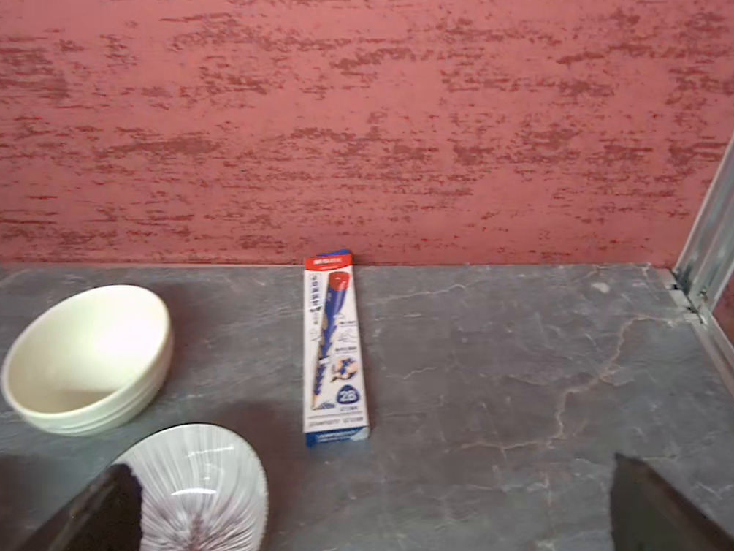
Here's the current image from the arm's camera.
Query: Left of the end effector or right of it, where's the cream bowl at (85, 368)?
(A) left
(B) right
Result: (A) left
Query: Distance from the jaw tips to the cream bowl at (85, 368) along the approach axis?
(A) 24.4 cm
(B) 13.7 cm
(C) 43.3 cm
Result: (A) 24.4 cm
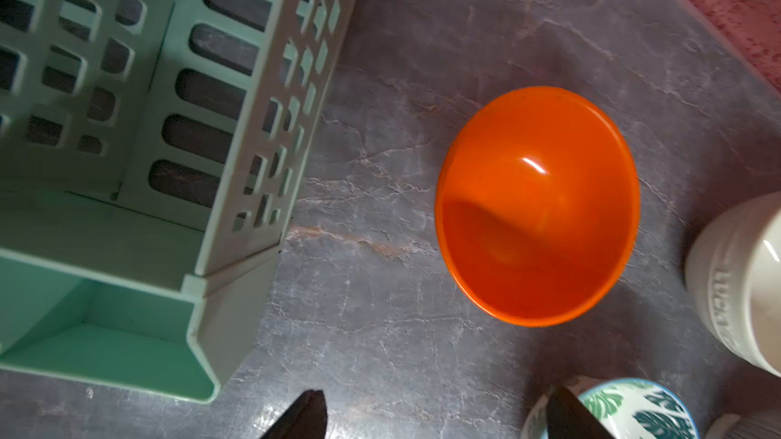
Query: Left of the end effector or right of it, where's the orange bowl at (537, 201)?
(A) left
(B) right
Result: (B) right
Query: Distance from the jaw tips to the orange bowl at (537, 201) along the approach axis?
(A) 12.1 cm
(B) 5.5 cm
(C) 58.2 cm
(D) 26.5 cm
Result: (A) 12.1 cm
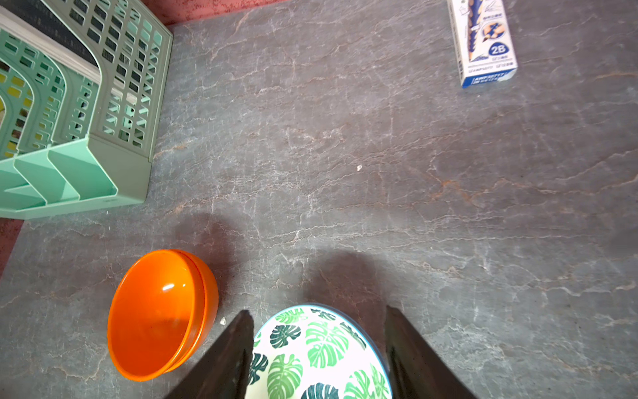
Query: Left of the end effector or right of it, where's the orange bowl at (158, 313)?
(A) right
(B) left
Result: (B) left
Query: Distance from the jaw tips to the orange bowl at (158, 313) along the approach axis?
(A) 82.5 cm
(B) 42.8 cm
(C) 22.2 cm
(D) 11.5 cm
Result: (D) 11.5 cm
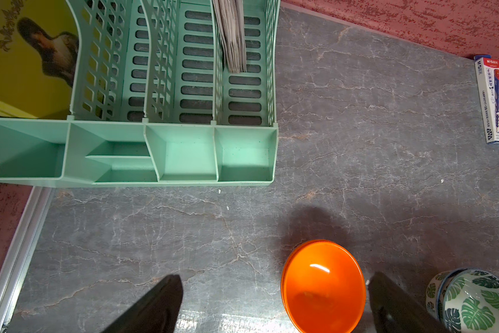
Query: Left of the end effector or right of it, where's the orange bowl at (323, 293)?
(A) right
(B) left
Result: (A) right
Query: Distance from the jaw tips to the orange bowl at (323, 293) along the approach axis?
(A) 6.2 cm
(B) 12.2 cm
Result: (B) 12.2 cm
